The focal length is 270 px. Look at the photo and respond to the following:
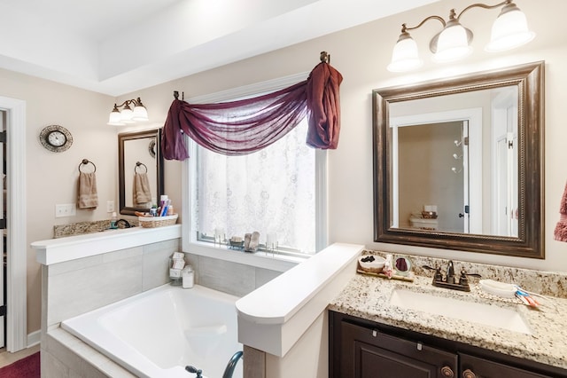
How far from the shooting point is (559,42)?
1267 millimetres

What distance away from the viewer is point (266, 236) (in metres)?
2.08

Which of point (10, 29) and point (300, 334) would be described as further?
point (10, 29)

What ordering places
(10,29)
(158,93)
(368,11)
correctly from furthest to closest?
(158,93) → (10,29) → (368,11)

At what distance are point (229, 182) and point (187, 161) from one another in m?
0.51

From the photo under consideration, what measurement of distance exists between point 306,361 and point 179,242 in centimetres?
189

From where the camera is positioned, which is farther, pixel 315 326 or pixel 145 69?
pixel 145 69

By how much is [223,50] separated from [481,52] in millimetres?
1618

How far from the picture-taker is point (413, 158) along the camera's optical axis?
159cm

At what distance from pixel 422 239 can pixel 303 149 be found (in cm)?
96

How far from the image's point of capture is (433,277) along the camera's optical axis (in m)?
1.45

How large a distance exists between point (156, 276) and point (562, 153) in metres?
2.85

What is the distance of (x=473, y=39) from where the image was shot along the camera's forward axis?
142cm

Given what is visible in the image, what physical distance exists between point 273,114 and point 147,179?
1699mm

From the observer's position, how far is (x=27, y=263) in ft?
7.85

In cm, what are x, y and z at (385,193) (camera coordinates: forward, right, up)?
(165, 63, -3)

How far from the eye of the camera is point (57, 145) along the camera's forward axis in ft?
8.45

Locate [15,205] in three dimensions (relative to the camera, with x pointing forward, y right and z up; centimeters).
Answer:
(231, -231, -14)

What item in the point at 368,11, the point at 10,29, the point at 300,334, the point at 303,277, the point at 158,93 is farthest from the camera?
the point at 158,93

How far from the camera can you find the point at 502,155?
139 cm

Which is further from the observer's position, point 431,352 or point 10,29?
point 10,29

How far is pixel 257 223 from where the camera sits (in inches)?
84.9

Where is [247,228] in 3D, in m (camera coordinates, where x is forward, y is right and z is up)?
(2.21, -0.30, -0.32)
